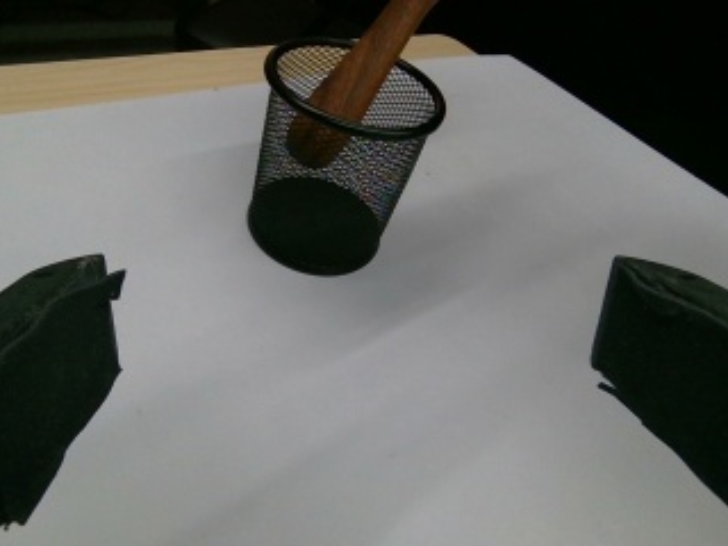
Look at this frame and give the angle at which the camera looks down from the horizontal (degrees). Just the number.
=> 45
